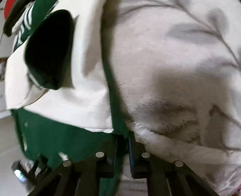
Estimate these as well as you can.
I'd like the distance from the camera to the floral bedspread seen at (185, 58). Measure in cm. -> 10 centimetres
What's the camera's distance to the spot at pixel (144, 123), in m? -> 0.13 metres
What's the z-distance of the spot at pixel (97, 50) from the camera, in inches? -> 5 inches
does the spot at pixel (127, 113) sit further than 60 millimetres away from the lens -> yes
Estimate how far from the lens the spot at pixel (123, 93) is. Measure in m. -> 0.13 metres
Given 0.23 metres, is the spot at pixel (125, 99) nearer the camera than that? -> yes
